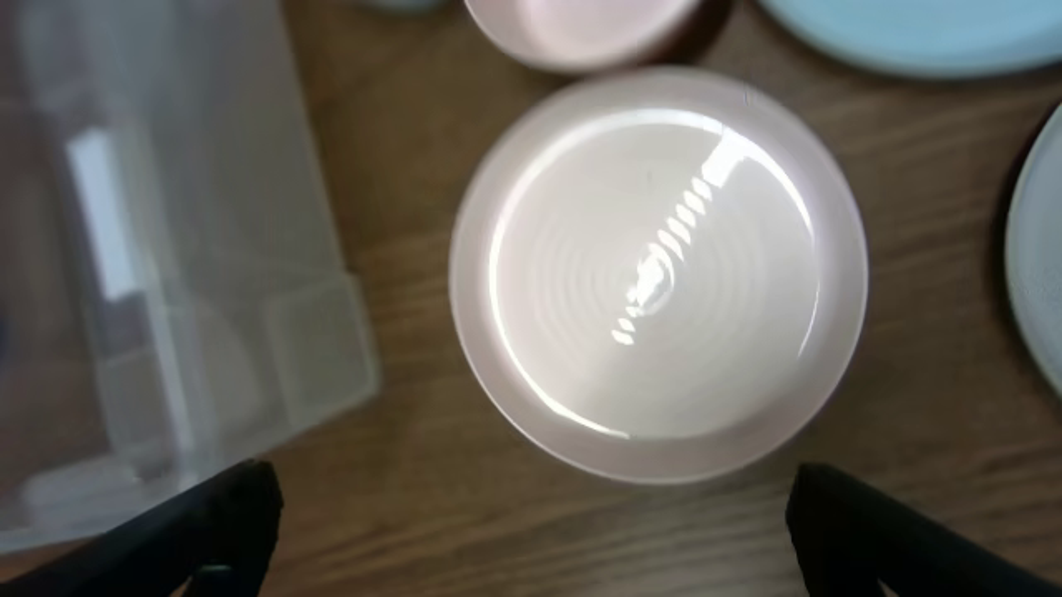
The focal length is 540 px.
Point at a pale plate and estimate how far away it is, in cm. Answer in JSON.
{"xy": [657, 251], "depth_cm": 25.8}
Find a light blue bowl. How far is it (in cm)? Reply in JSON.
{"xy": [913, 38], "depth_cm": 22.0}
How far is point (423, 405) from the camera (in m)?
0.31
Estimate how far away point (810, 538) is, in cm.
8.9
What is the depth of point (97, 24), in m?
0.40
